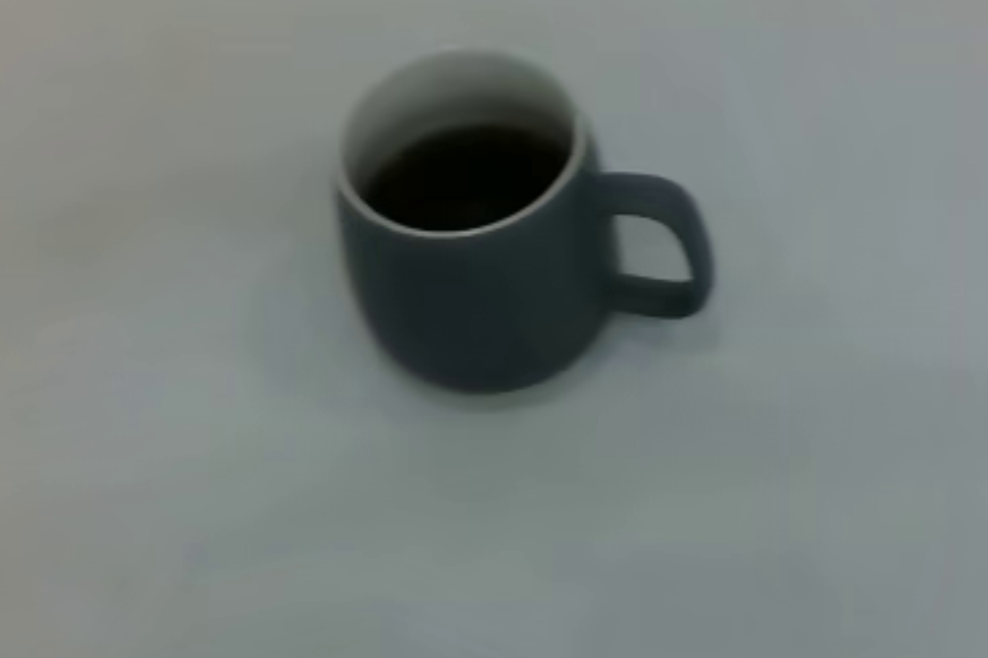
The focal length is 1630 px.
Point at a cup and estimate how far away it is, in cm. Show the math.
Position in the image: (473, 272)
Opposite edges: (437, 55), (574, 362)
Apparent span = √((574 − 437)² + (362 − 55)²) = 336 px
Physical span ≈ 11.3 cm
Distance from the camera = focal length × physical span / apparent span = 1630 × 11.3 / 336 = 54.8 cm
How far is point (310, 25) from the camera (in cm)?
66.6
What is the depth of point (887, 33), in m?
0.643
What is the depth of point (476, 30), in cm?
65.9
